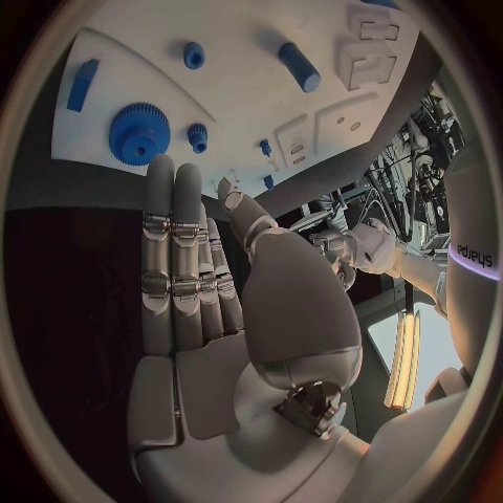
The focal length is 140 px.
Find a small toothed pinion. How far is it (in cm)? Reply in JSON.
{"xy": [196, 135], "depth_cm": 12.0}
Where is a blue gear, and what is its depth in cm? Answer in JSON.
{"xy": [138, 133], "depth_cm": 7.9}
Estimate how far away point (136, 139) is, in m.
0.082
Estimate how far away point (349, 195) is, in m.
1.098
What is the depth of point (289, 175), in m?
0.315
